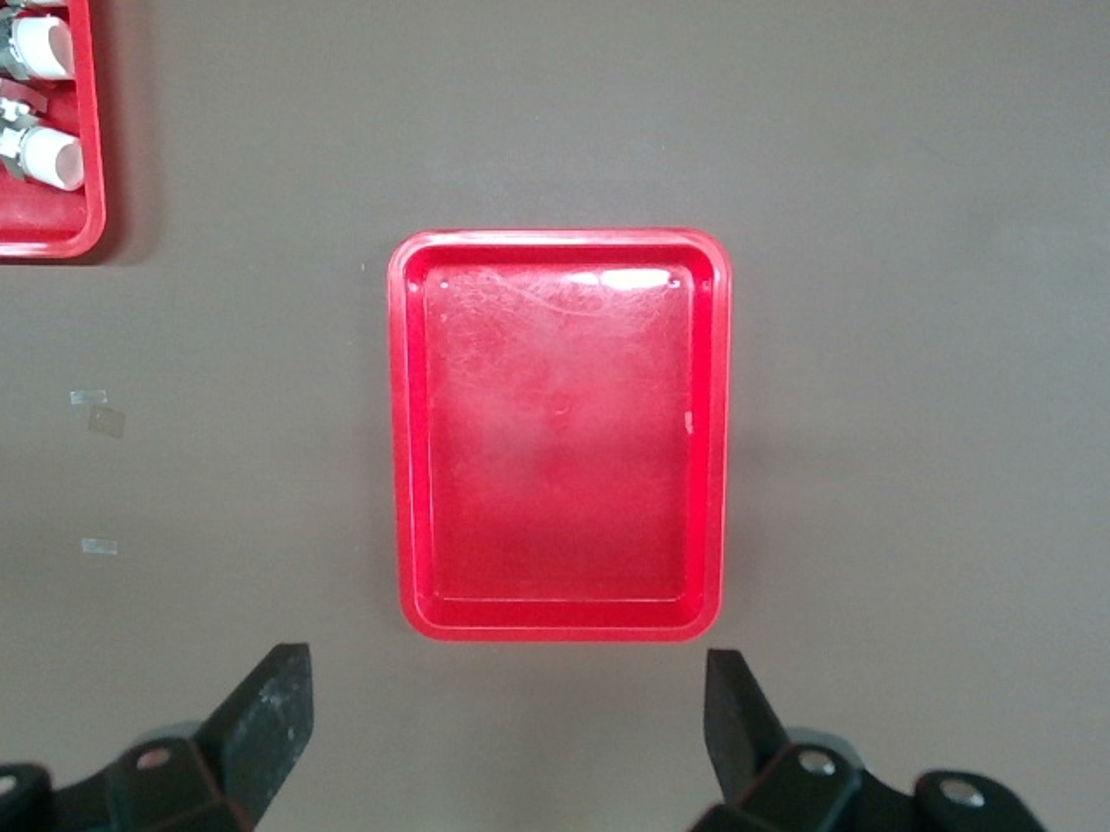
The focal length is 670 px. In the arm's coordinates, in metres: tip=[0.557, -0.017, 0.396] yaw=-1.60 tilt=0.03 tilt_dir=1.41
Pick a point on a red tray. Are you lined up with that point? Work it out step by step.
Red tray: pixel (555, 451)
Spot straight below the gripper: (556, 436)
Gap right in the picture ≈ 0.000 m
Gap up in the picture ≈ -0.013 m
Picture right, in the arm's axes = (cos(yaw), sin(yaw)) = (cos(-1.60), sin(-1.60)) = (-0.029, -1.000)
Picture up, in the arm's axes = (-sin(yaw), cos(yaw)) = (1.000, -0.029)
Move = gap right · picture right + gap up · picture up = 0.000 · (-0.029, -1.000) + (-0.013) · (1.000, -0.029) = (-0.013, 0.000) m
Target = tip + move = (0.557, -0.017) + (-0.013, 0.000) = (0.544, -0.017) m
Length of the move = √((-0.013)² + 0.000²) = 0.013 m
Lined up (within 0.02 m)? 0.013 < 0.02, so yes
